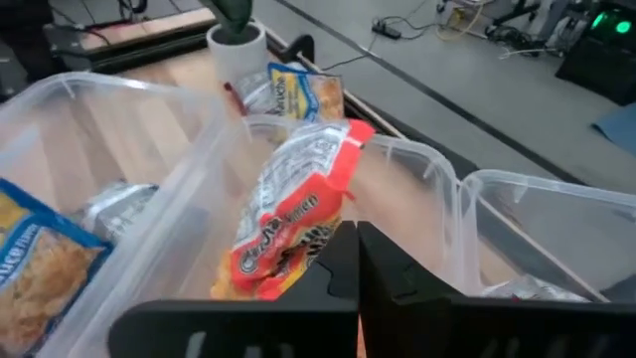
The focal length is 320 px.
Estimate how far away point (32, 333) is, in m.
0.217
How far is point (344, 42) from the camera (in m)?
2.533
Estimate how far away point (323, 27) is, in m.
2.693
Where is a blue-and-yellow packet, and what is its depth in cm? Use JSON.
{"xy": [308, 90], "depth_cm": 47.3}
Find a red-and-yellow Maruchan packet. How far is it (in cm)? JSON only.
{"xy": [290, 220], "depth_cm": 20.1}
